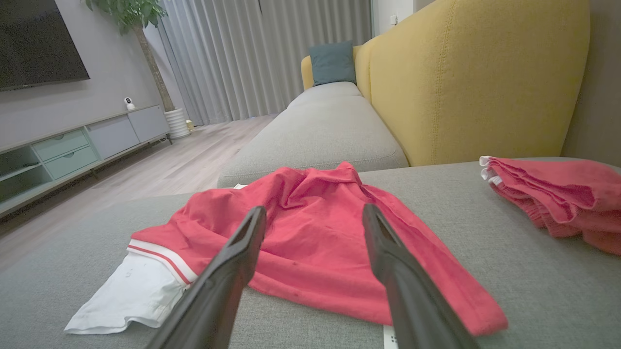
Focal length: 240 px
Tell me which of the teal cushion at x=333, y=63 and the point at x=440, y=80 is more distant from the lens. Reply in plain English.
The more distant is the teal cushion at x=333, y=63.
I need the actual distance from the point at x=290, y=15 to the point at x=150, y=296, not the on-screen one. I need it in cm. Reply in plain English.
roughly 380 cm
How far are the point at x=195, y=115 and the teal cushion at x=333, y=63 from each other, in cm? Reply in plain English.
They're about 252 cm apart.
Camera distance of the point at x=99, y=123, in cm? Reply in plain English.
It's 208 cm away.
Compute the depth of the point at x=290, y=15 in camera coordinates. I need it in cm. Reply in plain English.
I'd say 311 cm.
